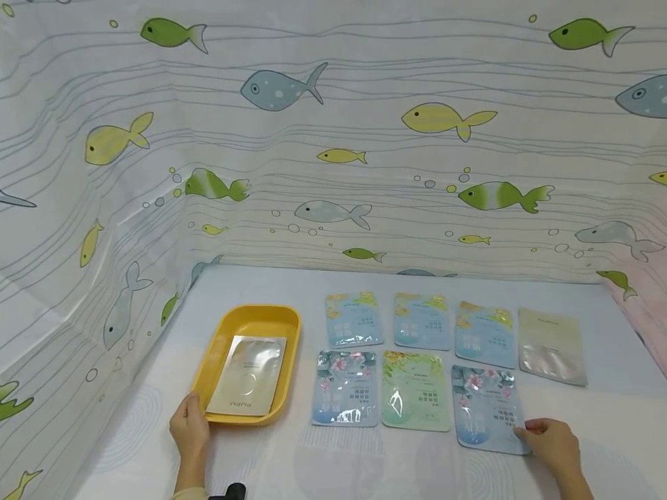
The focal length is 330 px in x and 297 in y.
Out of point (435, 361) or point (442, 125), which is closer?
point (442, 125)

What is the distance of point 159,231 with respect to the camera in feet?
2.032

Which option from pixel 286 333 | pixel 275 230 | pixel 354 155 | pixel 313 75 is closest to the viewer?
pixel 313 75

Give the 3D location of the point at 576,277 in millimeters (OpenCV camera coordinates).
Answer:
(583, 74, 760)

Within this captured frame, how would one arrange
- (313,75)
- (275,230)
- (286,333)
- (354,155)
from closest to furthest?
(313,75), (354,155), (286,333), (275,230)

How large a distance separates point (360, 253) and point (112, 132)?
1.743 ft

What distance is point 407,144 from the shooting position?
57.4cm

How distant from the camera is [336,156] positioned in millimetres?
607

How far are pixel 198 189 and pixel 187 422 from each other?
1.523ft

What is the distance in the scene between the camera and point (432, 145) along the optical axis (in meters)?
0.571

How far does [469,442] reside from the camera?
524 millimetres

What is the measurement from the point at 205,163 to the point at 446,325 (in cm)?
61.7

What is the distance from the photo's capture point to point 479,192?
0.618m

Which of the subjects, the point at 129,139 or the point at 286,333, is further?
the point at 286,333

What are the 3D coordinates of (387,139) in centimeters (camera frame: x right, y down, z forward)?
(9.6, -21.6, 57.0)

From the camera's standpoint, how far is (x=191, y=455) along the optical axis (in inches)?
18.81

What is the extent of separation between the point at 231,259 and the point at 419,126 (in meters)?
0.580

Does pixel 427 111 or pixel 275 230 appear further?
pixel 275 230

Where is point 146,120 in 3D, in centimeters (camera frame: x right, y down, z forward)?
(-30.5, -23.5, 54.4)

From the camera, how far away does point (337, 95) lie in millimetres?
534

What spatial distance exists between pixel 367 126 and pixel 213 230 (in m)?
0.429

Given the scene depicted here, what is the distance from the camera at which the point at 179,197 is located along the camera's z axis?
0.643 metres

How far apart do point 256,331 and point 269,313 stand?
0.199 feet
